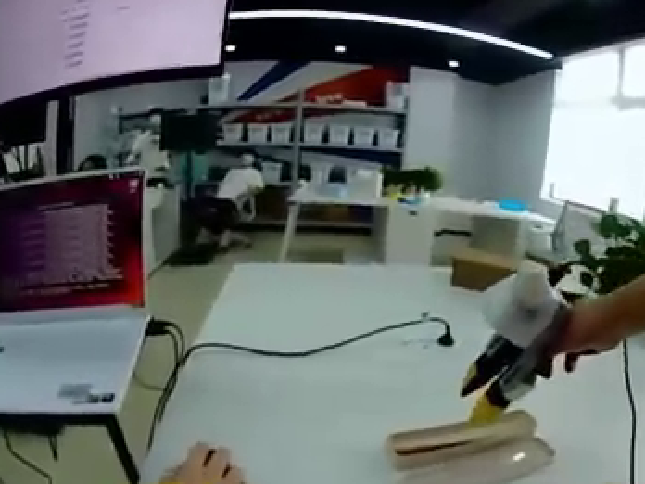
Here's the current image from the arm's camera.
What distance is pixel <240, 115> from the camera at (centimetres)? Roughly is fine. Say it as you would aloud.
Five hundred ninety centimetres

Determine whether pixel <340, 297> is positioned at a distance of less than 50 centimetres from the camera. Yes or no?
No

Quick one: depth of pixel <638, 349> (centimetres)? Roughly is fine. Say it as you would aloud.
Seventy-four centimetres

Tell me the distance between the camera and pixel <477, 477>. I need it in centimetres. Roughly is fine. Say it as you would aloud.
Forty-one centimetres

How far away does pixel <514, 91> sit from the point where this was shot (centimetres)? Roughly is fine. Say it as you would aloud.
Five hundred twenty-four centimetres

